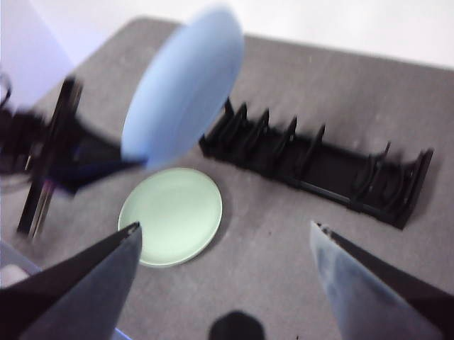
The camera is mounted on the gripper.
What is the remaining forward travel for the fingers to reach the blue plate at 185,85? Tell me briefly.
Answer:
238 mm forward.
How far must I translate sideways so my jaws align with the blue plate at 185,85? Tell me briefly.
Answer:
My estimate is 50 mm to the left.
